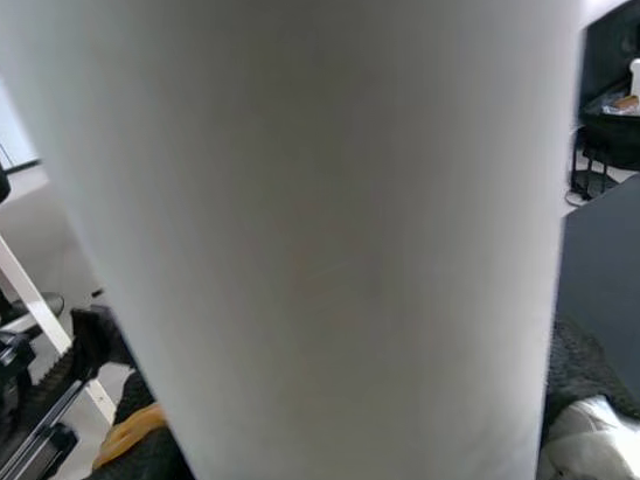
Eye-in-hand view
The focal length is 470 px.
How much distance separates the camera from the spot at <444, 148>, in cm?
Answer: approximately 4.2 centimeters
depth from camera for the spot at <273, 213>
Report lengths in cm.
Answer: approximately 4.5 centimeters
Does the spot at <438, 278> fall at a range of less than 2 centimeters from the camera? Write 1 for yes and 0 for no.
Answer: 0
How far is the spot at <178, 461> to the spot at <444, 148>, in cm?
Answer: approximately 5.3 centimeters
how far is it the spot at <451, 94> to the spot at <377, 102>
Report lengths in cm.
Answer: approximately 0.7 centimeters
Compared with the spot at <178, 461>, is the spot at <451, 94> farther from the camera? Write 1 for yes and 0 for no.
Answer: 0
